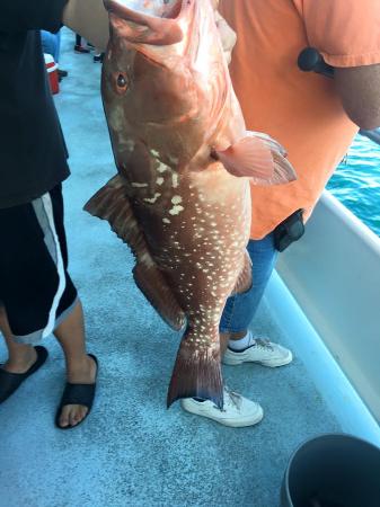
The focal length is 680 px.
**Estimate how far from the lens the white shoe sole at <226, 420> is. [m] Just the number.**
2.17

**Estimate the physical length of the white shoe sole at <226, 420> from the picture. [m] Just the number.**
0.25

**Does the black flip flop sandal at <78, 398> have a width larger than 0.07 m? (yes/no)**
Yes.

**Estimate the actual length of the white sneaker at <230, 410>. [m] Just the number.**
0.27

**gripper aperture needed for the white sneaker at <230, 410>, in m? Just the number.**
0.11

